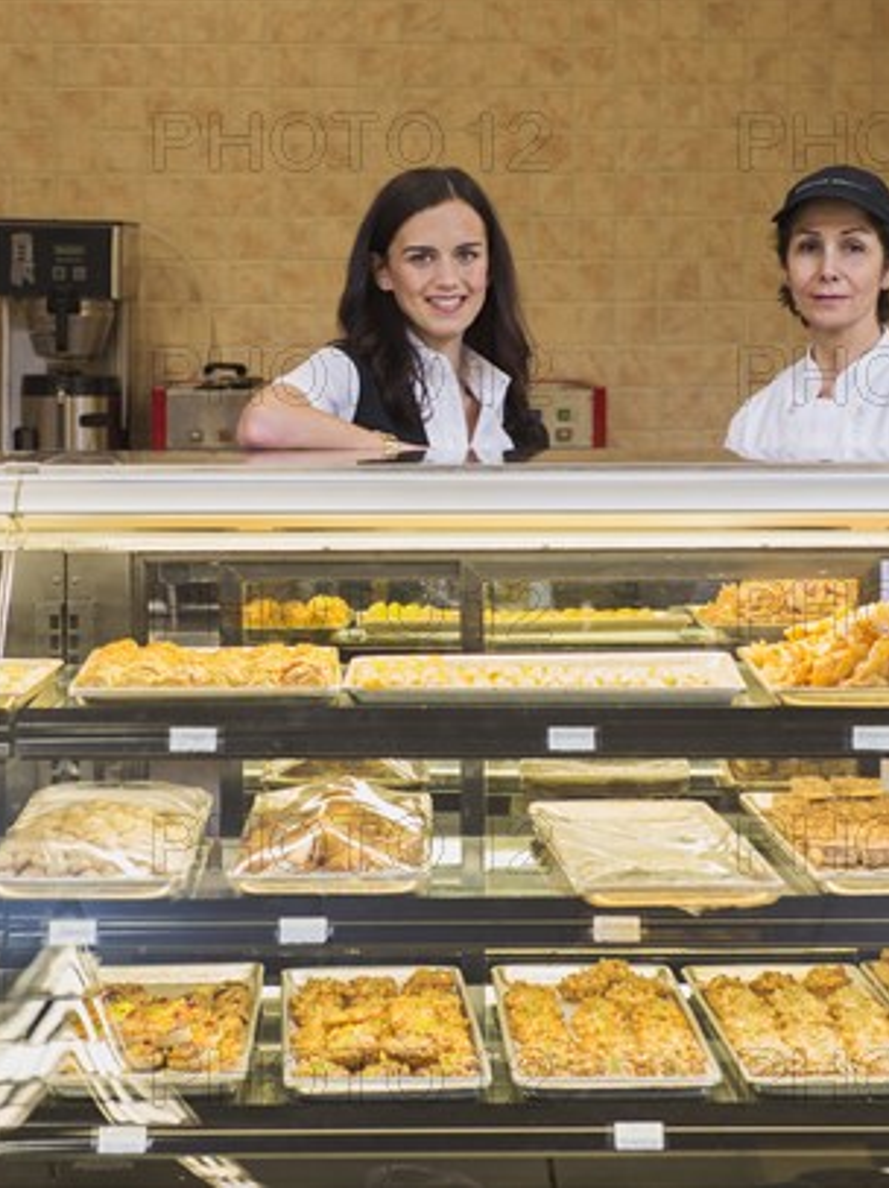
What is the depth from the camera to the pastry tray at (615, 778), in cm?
340.4
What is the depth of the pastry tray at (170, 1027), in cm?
324.8
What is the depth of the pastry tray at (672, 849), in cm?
331.6
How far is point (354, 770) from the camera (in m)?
3.359
